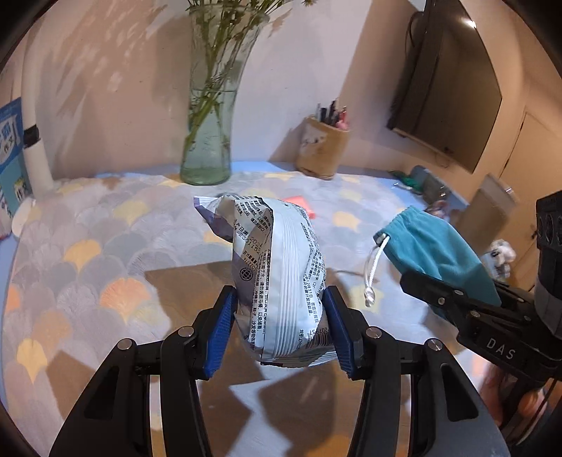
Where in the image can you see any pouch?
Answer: (436, 250)
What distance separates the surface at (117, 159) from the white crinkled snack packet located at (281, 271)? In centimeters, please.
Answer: 39.6 cm
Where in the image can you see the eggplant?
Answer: I don't see an eggplant.
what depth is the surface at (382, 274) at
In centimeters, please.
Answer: 27.4 cm
